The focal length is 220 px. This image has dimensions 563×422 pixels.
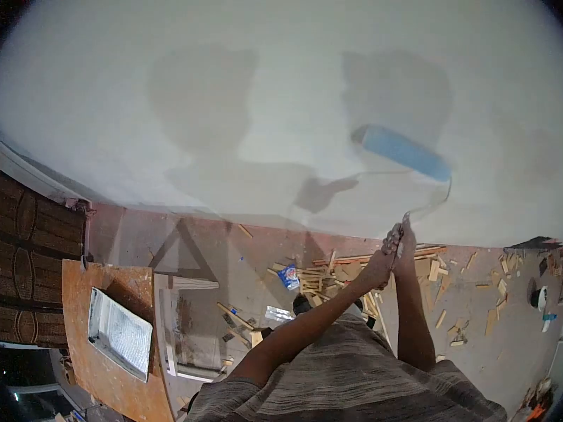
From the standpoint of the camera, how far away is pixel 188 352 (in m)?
1.246

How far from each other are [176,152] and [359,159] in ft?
1.976

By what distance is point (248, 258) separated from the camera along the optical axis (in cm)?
148.9

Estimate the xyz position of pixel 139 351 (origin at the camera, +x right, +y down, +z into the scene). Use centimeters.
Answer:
(-53.5, 52.1, 54.1)

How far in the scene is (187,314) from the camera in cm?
136.1

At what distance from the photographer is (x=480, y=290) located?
1313 mm

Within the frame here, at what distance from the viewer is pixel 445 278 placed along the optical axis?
1318mm

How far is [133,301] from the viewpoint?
2.053 ft

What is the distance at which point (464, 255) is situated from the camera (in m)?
1.366

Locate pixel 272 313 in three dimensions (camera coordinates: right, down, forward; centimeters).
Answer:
(-6.6, 69.9, 135.8)

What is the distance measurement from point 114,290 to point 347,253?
140.8cm

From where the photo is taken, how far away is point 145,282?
2.173ft

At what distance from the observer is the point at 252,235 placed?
4.987 feet

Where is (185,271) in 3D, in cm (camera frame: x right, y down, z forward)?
(-75.4, 46.9, 152.2)
